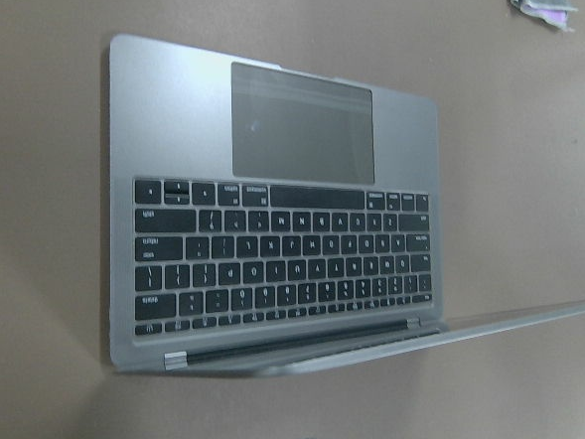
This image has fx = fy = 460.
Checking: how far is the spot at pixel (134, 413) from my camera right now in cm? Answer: 29.8
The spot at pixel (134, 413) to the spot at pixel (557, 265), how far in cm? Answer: 51.5
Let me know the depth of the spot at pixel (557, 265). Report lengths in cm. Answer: 57.4
